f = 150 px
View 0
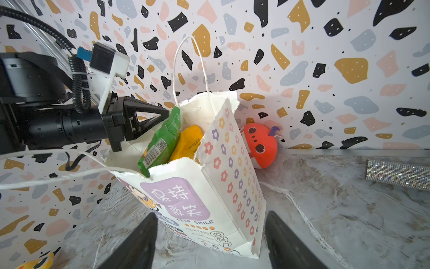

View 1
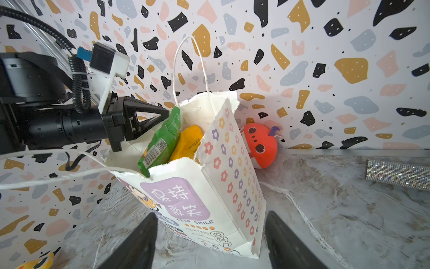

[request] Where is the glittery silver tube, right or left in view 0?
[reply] Right
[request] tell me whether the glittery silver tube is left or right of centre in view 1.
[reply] Right
